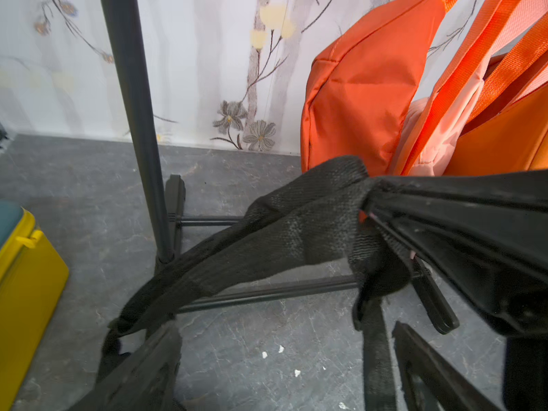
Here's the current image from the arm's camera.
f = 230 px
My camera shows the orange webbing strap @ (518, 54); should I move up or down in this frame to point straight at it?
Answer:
up
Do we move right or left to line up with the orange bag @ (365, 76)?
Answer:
right
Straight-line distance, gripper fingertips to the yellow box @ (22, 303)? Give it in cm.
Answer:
around 35.6 cm
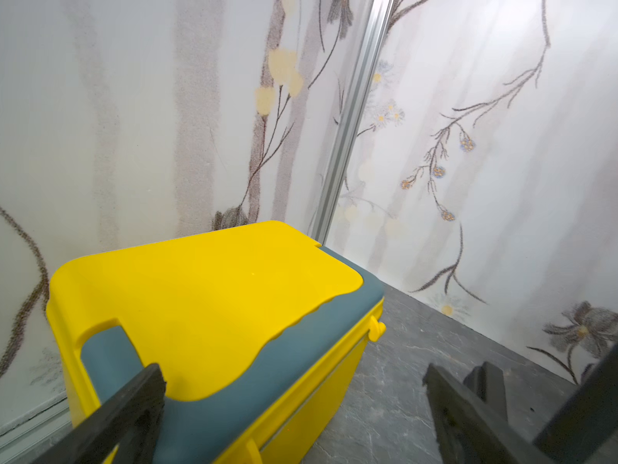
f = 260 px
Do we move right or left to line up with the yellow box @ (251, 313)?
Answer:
left
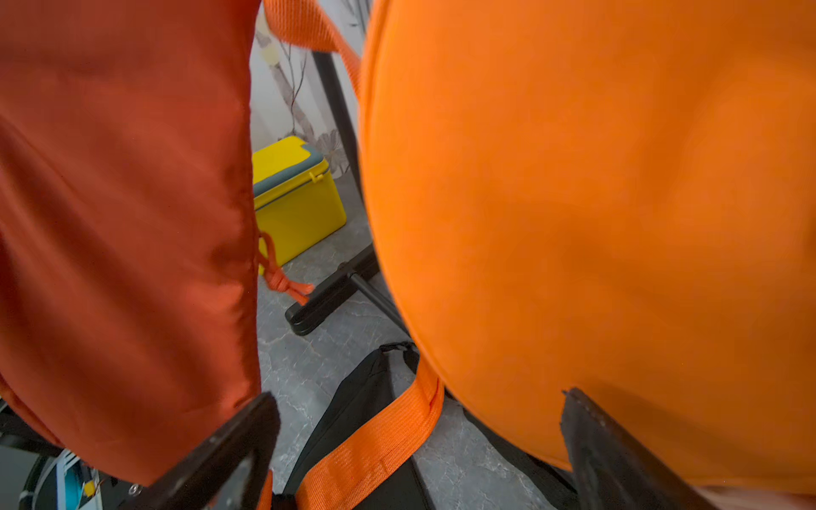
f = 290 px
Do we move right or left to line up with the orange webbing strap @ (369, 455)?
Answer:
left
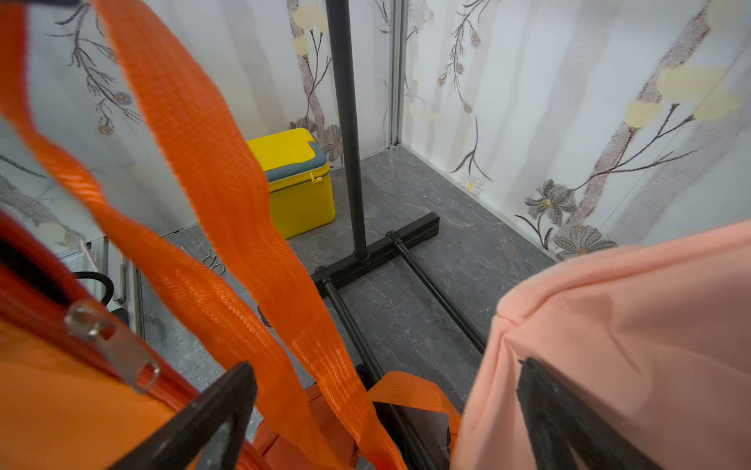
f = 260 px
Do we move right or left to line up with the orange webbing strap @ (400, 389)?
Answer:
right
